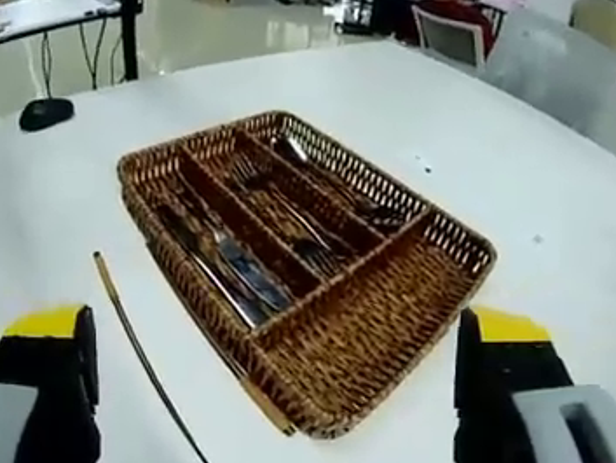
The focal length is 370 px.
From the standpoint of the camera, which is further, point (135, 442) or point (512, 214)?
point (512, 214)

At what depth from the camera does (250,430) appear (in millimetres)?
250

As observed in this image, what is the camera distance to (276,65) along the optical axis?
0.77m

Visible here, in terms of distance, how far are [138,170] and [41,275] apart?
0.565 feet

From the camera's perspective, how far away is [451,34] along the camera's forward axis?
1716mm

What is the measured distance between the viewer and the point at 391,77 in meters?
0.82

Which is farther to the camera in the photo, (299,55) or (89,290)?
(299,55)

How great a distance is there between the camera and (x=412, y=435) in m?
0.26

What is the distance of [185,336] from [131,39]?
0.76m

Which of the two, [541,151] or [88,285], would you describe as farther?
[541,151]

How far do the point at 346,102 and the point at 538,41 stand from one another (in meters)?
0.77

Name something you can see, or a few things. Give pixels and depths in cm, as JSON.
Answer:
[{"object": "white table", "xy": [531, 179], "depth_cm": 57.0}, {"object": "thin brown stick", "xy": [147, 357], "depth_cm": 27.5}]

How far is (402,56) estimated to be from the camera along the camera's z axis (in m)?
0.97

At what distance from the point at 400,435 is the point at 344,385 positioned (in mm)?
66

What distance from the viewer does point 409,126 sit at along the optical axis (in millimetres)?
640

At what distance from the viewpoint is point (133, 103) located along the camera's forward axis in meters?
0.56

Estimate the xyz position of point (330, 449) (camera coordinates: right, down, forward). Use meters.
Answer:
(0.021, 0.171, 0.248)

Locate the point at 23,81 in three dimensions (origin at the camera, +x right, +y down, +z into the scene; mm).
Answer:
(-2301, -1084, 2128)
